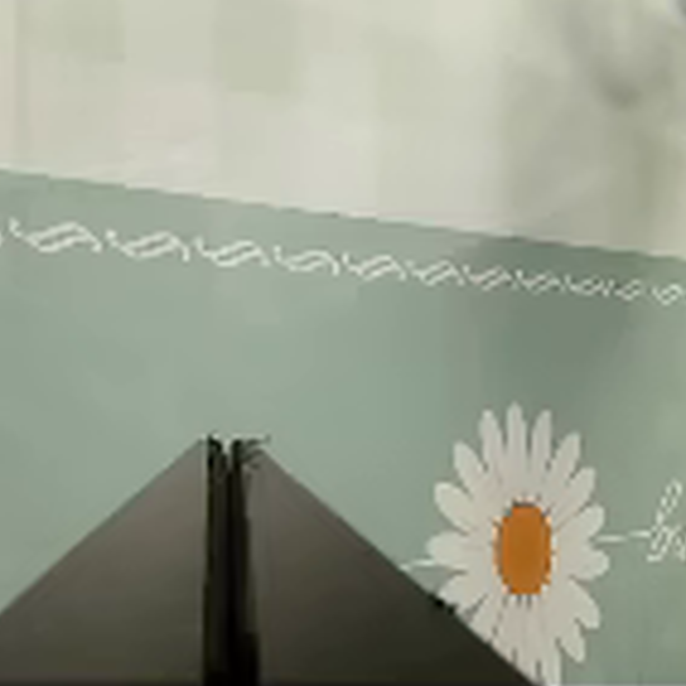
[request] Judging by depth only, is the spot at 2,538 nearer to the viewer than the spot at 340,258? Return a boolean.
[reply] true
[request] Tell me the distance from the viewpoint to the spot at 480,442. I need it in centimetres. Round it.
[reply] 48
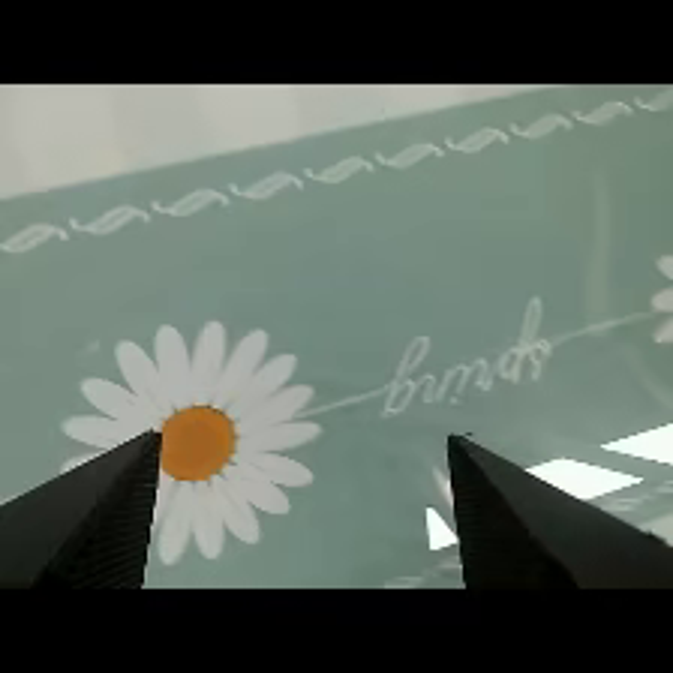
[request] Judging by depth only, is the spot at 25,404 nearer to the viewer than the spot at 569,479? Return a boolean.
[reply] true
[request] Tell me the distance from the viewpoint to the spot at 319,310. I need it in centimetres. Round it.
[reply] 34
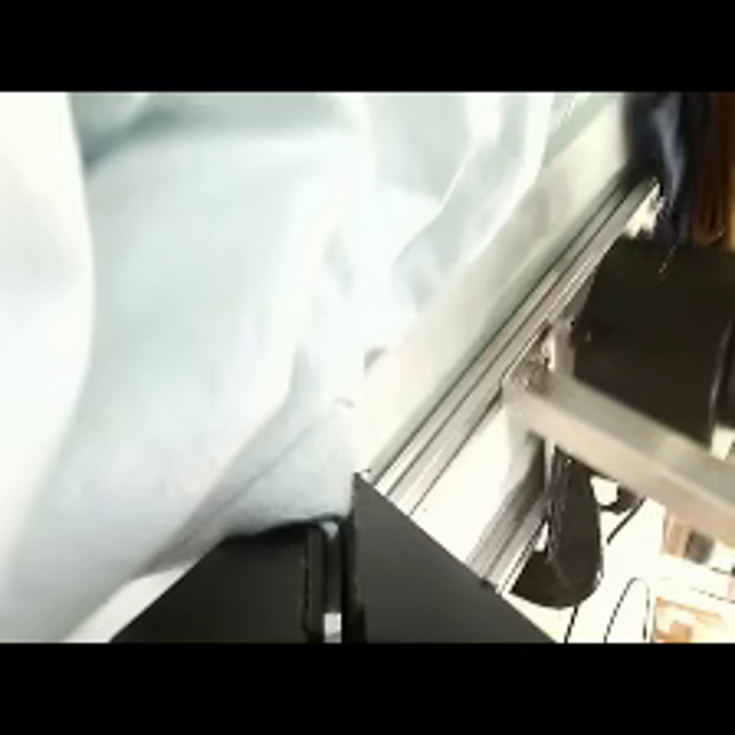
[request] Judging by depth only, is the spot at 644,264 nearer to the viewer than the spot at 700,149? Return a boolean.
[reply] true
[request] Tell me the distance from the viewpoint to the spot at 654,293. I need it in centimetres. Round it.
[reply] 40
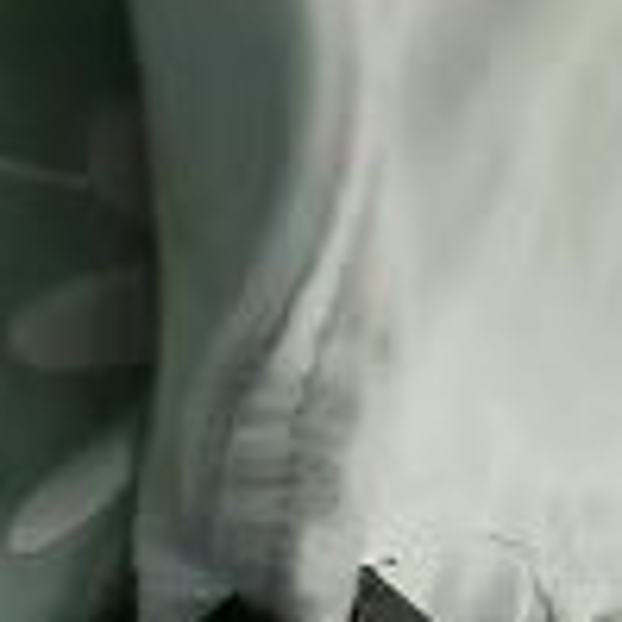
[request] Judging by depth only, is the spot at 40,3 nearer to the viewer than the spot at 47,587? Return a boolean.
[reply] true
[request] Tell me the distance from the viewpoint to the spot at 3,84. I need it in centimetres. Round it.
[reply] 14
